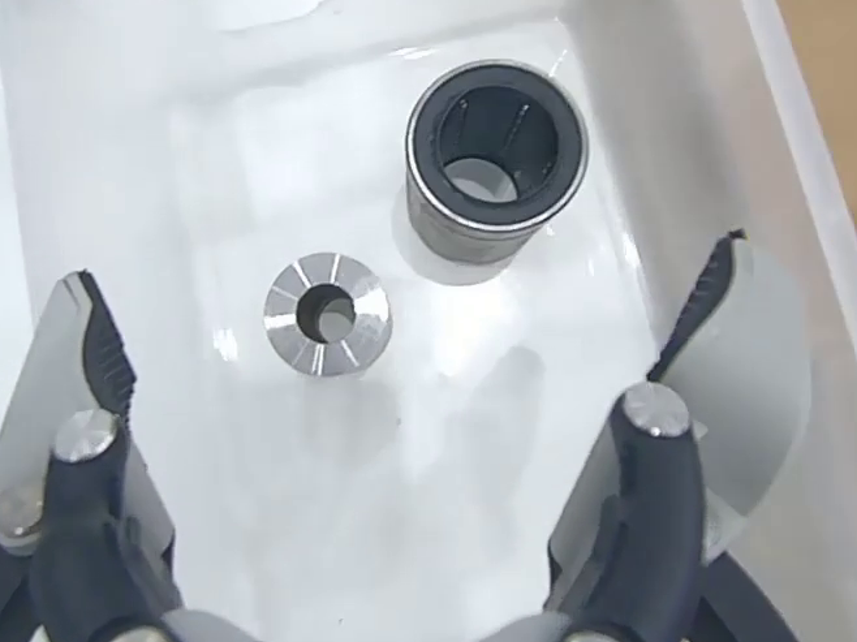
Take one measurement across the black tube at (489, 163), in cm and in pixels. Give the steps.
Actual size ≈ 5.0 cm
Opposite edges: (425, 94), (545, 223)
Size in the image = √((545 - 425)² + (223 - 94)²) = 176 px
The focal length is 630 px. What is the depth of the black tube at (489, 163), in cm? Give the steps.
Distance = focal length × actual size / size in the image = 630 × 5.0 / 176 = 17.9 cm
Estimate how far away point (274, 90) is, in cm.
25.2
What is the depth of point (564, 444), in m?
0.227
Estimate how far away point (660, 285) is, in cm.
22.8
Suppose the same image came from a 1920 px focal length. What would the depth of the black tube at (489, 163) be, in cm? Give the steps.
Distance = focal length × actual size / size in the image = 1920 × 5.0 / 176 = 54.5 cm
